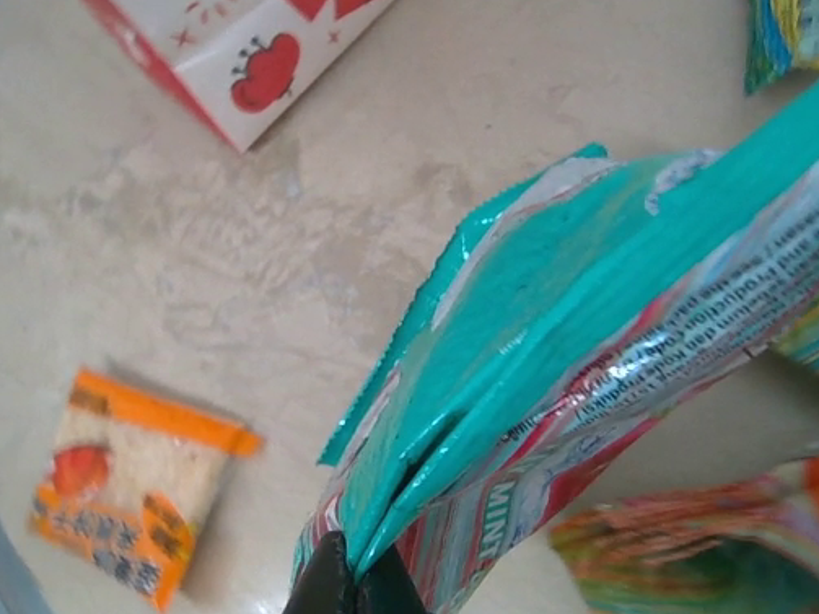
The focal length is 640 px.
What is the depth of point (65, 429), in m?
0.284
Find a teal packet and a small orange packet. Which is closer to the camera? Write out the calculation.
Teal packet: pixel (609, 287), depth ~ 7.8 cm
Small orange packet: pixel (126, 495), depth ~ 26.4 cm
Compare the depths: 7.8 < 26.4
Answer: teal packet
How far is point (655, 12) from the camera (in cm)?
25.3
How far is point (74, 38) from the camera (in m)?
0.407
